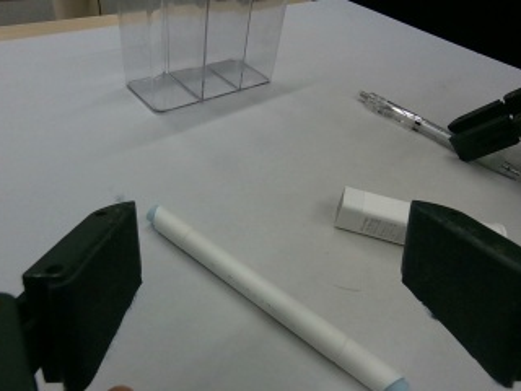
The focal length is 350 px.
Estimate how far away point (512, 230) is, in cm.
23.3
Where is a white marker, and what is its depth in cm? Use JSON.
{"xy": [269, 300], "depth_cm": 16.3}
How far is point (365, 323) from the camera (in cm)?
17.1
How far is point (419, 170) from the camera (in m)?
0.269
